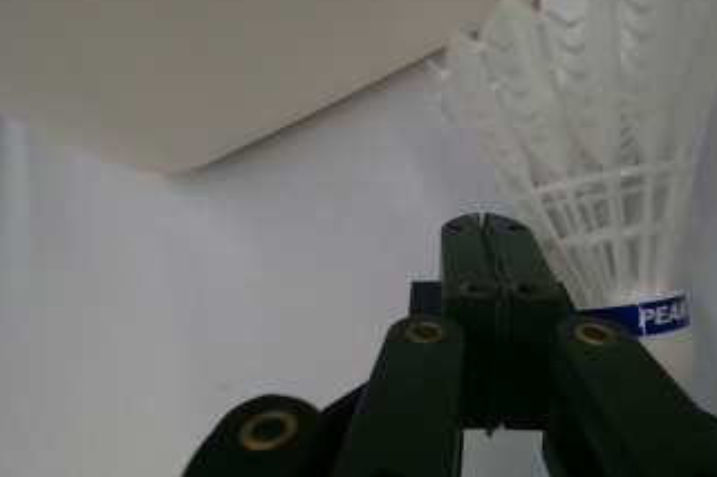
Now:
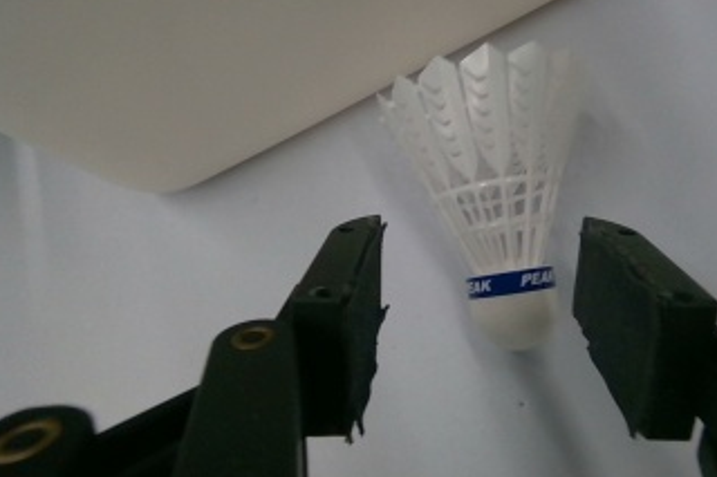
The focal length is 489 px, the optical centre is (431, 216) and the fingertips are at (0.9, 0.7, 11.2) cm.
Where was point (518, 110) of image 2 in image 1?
[633, 68]
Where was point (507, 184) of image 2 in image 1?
[616, 180]
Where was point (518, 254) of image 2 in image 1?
[632, 279]
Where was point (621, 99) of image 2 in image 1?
out of view
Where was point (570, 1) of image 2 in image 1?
out of view
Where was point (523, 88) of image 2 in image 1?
[640, 32]
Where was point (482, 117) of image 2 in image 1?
[577, 82]
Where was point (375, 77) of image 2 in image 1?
[425, 38]
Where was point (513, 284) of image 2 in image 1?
[629, 324]
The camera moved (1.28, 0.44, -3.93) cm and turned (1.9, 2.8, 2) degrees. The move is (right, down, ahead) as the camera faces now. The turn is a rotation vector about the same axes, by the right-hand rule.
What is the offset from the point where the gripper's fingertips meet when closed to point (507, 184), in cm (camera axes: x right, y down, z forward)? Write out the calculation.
Match in image 1: (616, 180)
Lens distortion: small
Without the rotation = (616, 180) rotated by (-1.9, -2.8, -2) degrees = (588, 191)
Disparity in x = 588 − 507 = 81 px
Pixels from centre = 588 − 431 = 157 px
Depth = (focal length × move right − pixels from centre × move ahead) ÷ disparity = (489 × 1.28 − 157 × (-3.93)) ÷ 81 = (625.92 − (-617.01)) ÷ 81 = 1242.93 ÷ 81 = 15.3 cm
Right of the camera = (x − centre x) × depth ÷ focal length = (507 − 431) × 15.3 ÷ 489 = 2.4 cm
Down from the camera = (y − centre y) × depth ÷ focal length = (184 − 216) × 15.3 ÷ 489 = -1.0 cm
From the fingertips = (right, down, depth) − fingertips = (2.4, -1.0, 15.3) − (0.9, 0.7, 11.2) = (1.5, -1.7, 4.1) cm
Would the fingertips close on that exact spot? no
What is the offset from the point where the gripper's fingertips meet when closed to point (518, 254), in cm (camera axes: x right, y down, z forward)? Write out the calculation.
Match in image 1: (632, 279)
Lens distortion: small
Without the rotation = (632, 279) rotated by (-1.9, -2.8, -2) degrees = (608, 288)
Disparity in x = 608 − 518 = 90 px
Pixels from centre = 608 − 431 = 177 px
Depth = (focal length × move right − pixels from centre × move ahead) ÷ disparity = (489 × 1.28 − 177 × (-3.93)) ÷ 90 = (625.92 − (-695.61)) ÷ 90 = 1321.53 ÷ 90 = 14.7 cm
Right of the camera = (x − centre x) × depth ÷ focal length = (518 − 431) × 14.7 ÷ 489 = 2.6 cm
Down from the camera = (y − centre y) × depth ÷ focal length = (254 − 216) × 14.7 ÷ 489 = 1.1 cm
From the fingertips = (right, down, depth) − fingertips = (2.6, 1.1, 14.7) − (0.9, 0.7, 11.2) = (1.7, 0.4, 3.5) cm
Would the fingertips close on that exact spot? no
